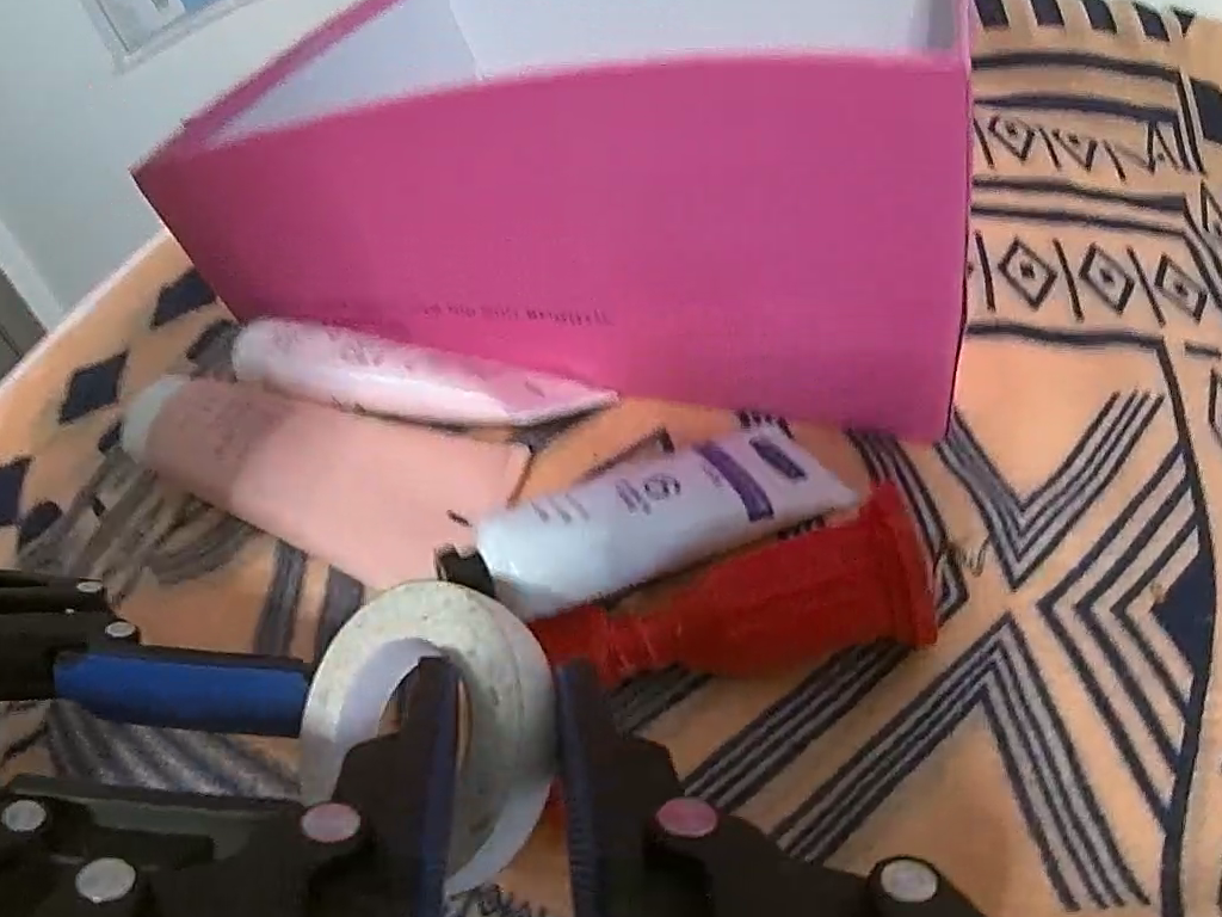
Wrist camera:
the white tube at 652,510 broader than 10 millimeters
yes
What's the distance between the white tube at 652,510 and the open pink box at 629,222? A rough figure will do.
69 millimeters
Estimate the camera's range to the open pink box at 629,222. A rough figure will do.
166 millimeters
